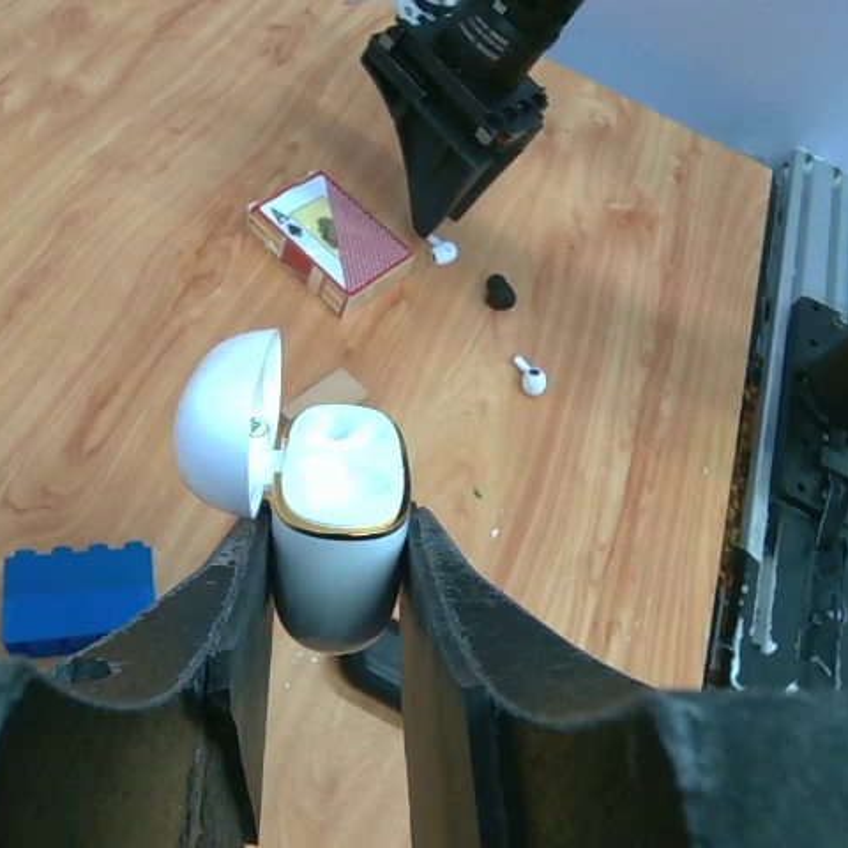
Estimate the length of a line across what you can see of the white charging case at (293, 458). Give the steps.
True size ~ 5.1 cm
Edge pixels: (216, 346), (393, 602)
Size in the image = sqrt((393 - 216)**2 + (602 - 346)**2) = 311 px
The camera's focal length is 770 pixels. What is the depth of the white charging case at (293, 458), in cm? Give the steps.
Depth = focal length * true size / size in the image = 770 * 5.1 / 311 = 12.6 cm
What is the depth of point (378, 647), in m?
0.37
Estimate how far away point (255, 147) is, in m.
0.55
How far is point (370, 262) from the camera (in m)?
0.49
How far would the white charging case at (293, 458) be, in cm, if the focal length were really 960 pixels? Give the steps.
Depth = focal length * true size / size in the image = 960 * 5.1 / 311 = 15.7 cm
